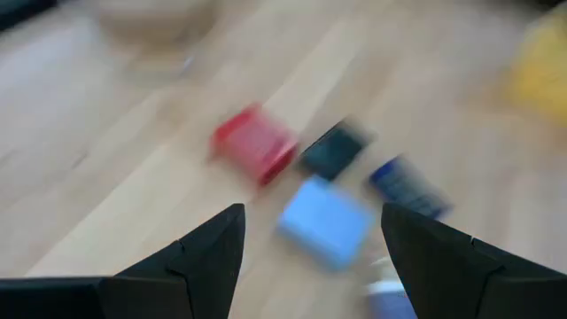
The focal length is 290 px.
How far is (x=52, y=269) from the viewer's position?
185 mm

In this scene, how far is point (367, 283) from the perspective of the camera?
0.696 feet

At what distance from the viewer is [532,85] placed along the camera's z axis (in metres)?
0.331

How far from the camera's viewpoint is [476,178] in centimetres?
28.1

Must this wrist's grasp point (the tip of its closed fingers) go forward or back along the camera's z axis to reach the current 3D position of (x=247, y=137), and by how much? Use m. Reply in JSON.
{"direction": "forward", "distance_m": 0.119}

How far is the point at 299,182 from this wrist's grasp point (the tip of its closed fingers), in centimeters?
13.8

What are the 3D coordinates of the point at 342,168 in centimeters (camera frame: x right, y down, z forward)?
(4.8, 0.6, 24.2)

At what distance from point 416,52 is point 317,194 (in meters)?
0.276

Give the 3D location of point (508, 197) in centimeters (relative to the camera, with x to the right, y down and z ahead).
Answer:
(21.5, 3.4, 27.5)

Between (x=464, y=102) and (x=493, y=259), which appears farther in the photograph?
(x=464, y=102)

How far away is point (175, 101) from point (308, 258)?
0.186m

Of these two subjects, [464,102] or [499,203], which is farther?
[464,102]

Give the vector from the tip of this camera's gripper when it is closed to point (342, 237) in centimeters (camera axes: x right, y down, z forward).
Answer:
(2.9, 3.3, 8.9)

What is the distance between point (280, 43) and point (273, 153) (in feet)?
0.573

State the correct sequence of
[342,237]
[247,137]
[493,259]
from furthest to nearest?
[247,137], [342,237], [493,259]

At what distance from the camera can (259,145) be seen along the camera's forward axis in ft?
0.744

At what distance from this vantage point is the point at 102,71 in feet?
0.902

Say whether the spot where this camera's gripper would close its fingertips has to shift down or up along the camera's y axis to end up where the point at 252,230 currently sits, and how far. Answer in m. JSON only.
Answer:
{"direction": "down", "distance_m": 0.033}

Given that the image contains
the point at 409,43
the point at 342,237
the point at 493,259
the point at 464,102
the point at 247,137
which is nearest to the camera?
the point at 493,259

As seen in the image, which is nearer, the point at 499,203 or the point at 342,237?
the point at 342,237

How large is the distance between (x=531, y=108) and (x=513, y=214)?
170mm

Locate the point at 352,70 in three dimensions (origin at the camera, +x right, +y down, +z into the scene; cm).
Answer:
(7.7, -10.7, 33.4)

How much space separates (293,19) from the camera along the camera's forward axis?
366 millimetres

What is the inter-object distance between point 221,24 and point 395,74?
216 millimetres

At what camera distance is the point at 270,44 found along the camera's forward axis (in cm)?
33.5

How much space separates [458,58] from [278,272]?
14.54 inches

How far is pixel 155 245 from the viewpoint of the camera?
0.202 meters
